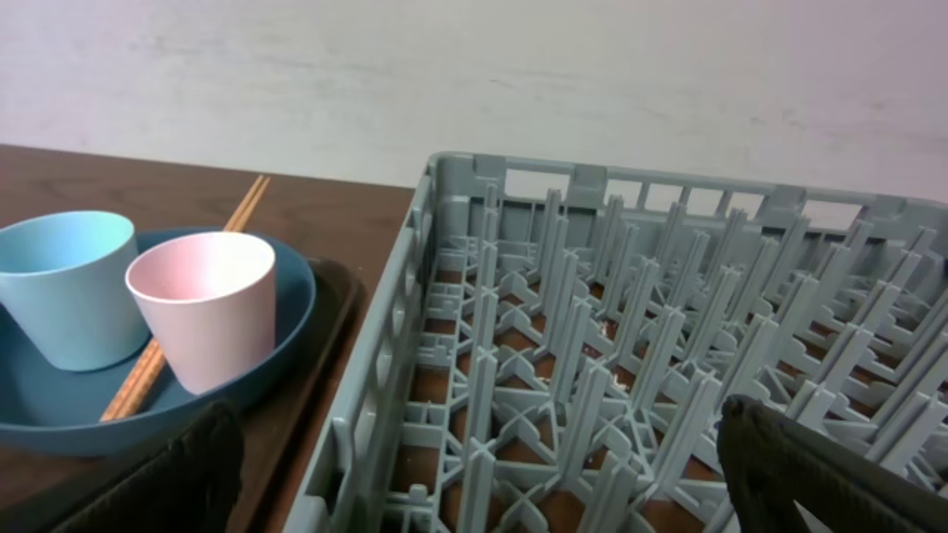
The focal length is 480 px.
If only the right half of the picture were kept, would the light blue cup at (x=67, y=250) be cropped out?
Yes.

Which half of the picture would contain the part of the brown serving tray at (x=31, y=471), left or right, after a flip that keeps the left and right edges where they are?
Left.

